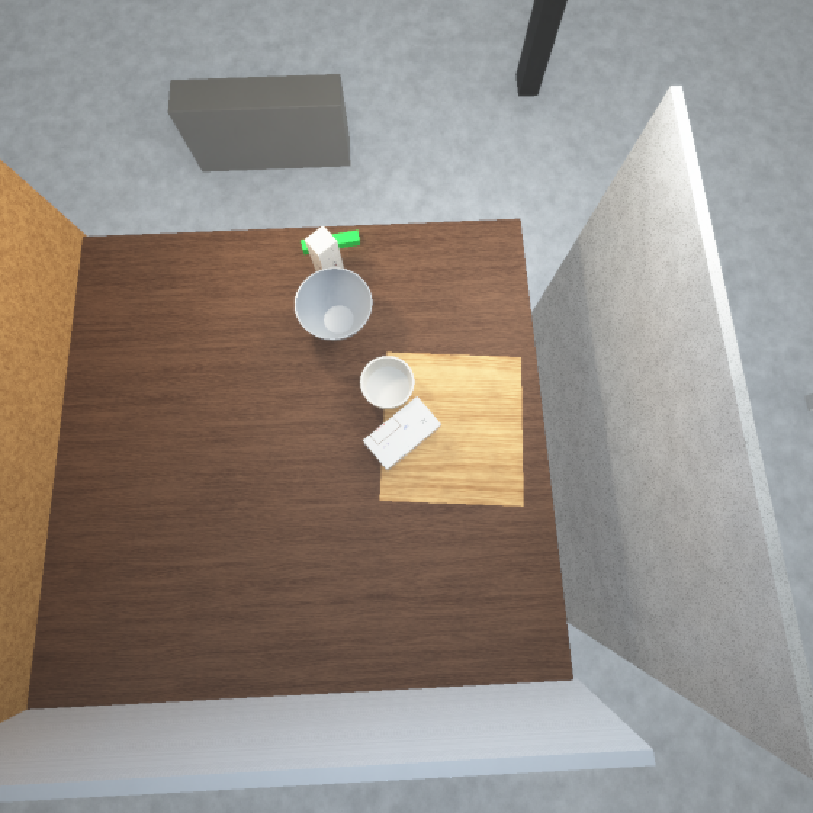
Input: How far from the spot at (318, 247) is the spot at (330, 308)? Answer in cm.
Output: 15.4 cm
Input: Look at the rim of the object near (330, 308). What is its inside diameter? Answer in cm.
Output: 16.6 cm
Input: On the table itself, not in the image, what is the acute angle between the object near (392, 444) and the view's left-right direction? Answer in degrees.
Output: 40°
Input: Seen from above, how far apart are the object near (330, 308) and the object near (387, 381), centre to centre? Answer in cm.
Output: 20.7 cm
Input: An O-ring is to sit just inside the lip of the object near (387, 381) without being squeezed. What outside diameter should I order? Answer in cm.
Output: 11.0 cm
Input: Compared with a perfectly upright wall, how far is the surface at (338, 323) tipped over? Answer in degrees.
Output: 89°
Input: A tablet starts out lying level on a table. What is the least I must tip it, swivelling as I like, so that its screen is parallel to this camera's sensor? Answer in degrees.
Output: 13°
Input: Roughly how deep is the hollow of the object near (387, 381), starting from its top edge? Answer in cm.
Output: 4.4 cm
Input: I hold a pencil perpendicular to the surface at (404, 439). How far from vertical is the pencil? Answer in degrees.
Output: 0°
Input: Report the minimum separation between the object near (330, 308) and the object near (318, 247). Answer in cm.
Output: 1.3 cm
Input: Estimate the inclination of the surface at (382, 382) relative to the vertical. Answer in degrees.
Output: 90°
